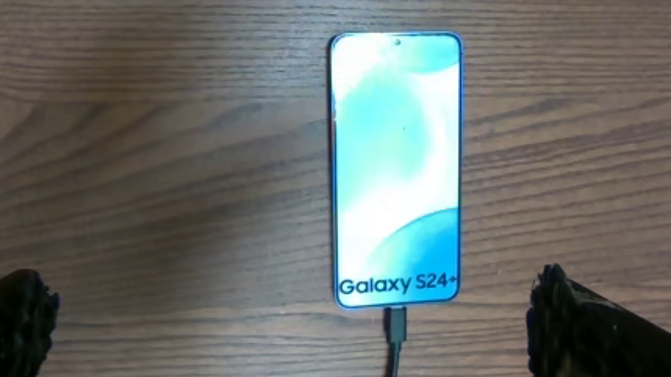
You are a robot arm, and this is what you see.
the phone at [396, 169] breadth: 3 in
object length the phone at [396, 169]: 6 in
